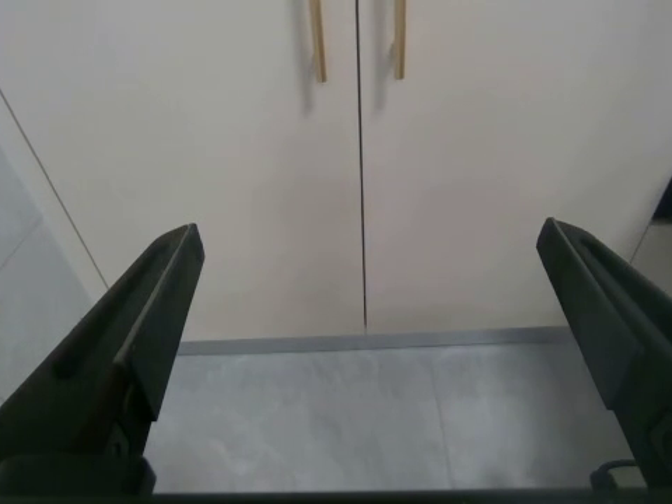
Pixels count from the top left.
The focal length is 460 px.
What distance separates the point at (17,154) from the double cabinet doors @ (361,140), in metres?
0.395 metres

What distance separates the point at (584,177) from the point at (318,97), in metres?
0.331 metres

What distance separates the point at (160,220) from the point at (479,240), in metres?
0.419 metres

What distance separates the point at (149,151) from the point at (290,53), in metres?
0.200 metres

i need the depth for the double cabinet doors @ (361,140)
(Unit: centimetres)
51.4 centimetres

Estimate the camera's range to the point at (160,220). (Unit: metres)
0.588 metres

